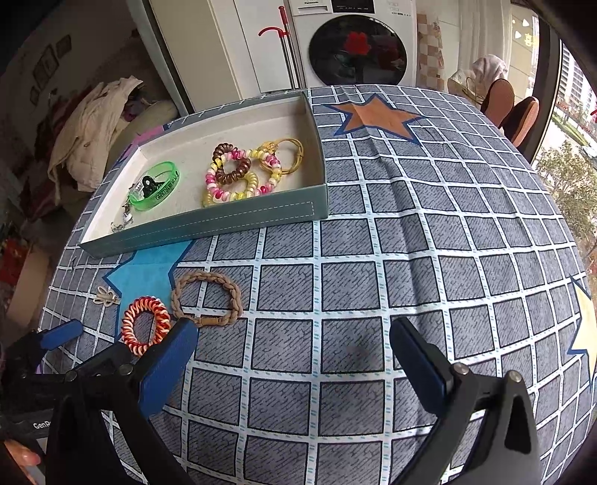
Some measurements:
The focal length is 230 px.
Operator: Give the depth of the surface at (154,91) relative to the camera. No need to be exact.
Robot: Around 33 in
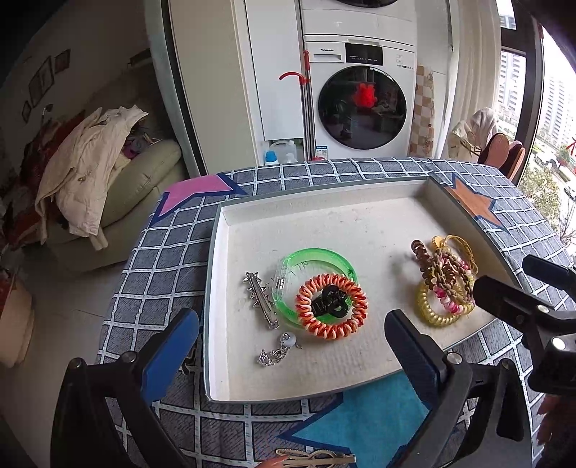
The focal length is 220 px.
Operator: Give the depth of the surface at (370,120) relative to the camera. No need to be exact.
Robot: Around 40 in
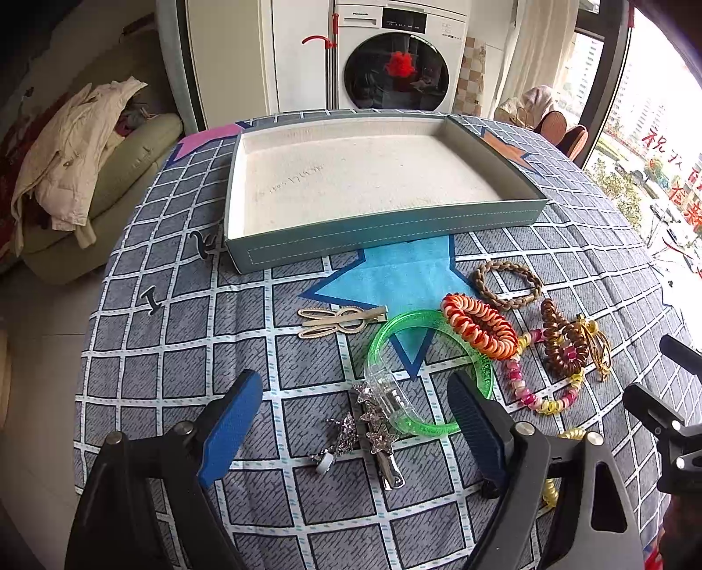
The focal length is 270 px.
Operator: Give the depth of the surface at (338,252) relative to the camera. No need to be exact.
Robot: Around 8 in
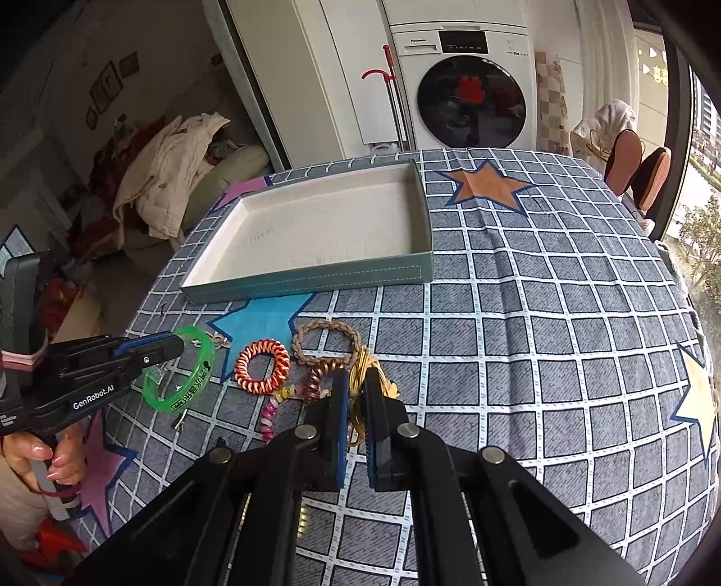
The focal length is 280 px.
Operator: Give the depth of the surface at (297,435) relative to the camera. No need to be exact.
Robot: Around 3 in
